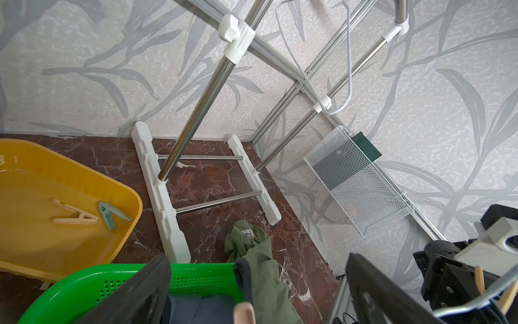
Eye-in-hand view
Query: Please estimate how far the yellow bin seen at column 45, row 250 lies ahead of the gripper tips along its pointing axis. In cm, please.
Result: 13.6 cm
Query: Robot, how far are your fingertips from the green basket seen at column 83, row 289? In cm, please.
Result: 29.4 cm
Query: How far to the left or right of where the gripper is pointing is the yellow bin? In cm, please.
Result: 33.8 cm left
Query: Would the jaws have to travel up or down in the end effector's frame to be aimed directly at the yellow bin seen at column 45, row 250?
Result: down
